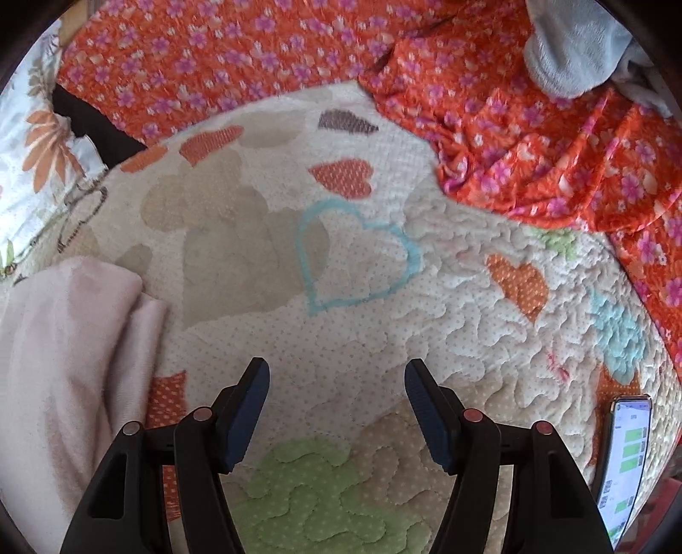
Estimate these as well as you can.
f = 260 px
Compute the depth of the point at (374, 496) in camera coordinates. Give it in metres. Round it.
0.10 metres or so.

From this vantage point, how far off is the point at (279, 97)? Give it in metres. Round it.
I'd estimate 0.32 metres.

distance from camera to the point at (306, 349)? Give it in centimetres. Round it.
Looks like 14 centimetres.

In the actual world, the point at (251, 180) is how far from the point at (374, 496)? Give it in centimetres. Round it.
They're about 25 centimetres apart.

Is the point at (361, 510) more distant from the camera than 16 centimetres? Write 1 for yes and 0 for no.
0

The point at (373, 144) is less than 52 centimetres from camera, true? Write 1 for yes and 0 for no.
1

